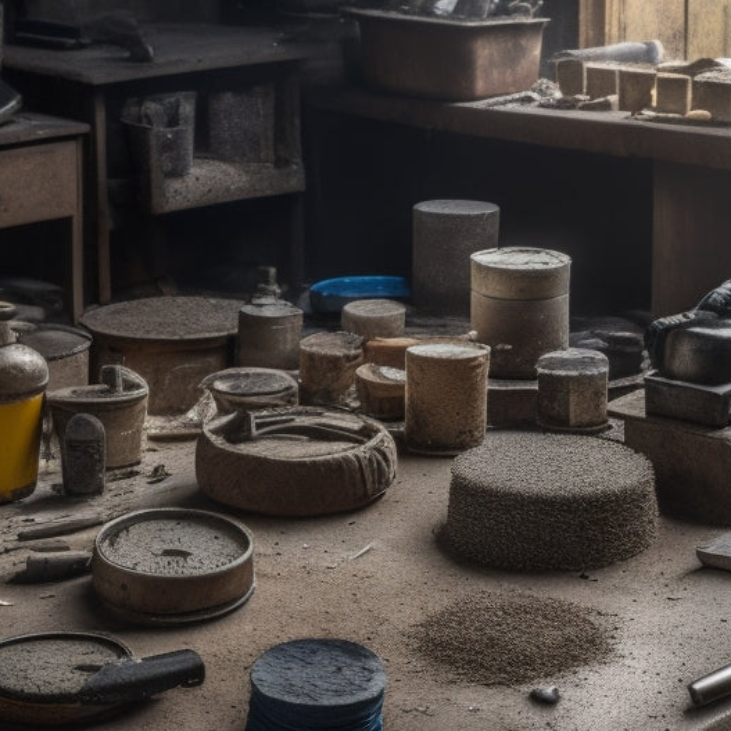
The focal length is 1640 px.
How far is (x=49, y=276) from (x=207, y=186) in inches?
22.0

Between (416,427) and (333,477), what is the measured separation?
0.34m

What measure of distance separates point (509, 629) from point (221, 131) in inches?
130

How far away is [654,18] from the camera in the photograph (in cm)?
501

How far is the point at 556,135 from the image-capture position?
4590 millimetres

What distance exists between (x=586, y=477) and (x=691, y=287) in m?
1.98

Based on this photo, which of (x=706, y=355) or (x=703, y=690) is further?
(x=706, y=355)

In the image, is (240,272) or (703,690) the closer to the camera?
(703,690)

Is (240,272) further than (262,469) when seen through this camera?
Yes

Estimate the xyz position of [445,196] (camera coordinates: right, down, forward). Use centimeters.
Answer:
(26, -54, 528)

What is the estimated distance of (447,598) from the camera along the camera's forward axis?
242 cm

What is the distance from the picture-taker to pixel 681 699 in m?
2.09

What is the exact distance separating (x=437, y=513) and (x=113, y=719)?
851 mm

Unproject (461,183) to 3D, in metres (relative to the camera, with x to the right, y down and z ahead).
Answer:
(0.30, -0.58, 5.22)

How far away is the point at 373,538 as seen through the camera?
2.65 metres

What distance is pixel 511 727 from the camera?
203 cm

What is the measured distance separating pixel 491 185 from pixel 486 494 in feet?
8.90

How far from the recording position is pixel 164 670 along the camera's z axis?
81.2 inches

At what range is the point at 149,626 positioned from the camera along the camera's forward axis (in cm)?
231

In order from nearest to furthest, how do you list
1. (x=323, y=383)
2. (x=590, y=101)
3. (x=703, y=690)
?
(x=703, y=690)
(x=323, y=383)
(x=590, y=101)

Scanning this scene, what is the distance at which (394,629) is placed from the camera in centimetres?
231

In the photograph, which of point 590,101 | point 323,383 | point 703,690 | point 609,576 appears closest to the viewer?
point 703,690

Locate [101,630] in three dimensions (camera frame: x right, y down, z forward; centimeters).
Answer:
(-37, 37, 230)
